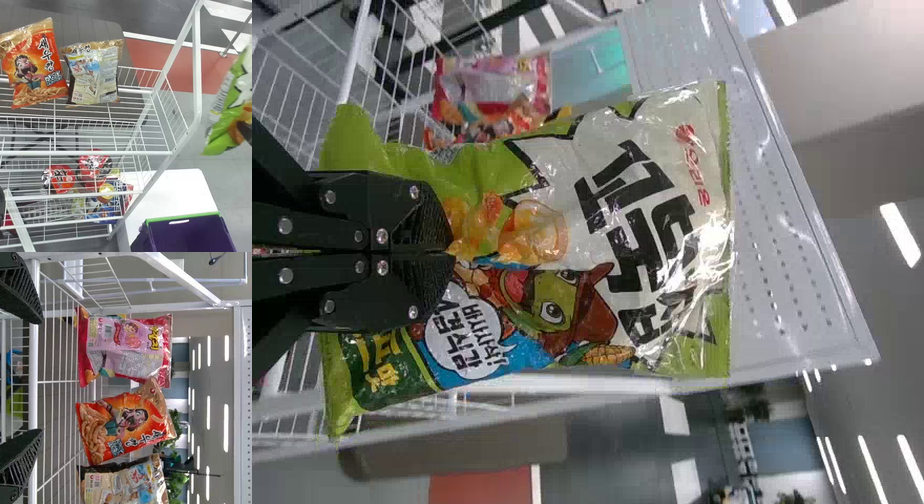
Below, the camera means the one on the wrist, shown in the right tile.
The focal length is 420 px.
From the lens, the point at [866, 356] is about 0.431 meters away.
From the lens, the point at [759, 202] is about 0.542 meters away.
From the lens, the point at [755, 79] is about 0.623 meters away.
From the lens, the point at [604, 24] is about 0.796 meters away.
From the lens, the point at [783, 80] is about 1.822 meters away.
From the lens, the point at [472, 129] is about 0.675 meters away.
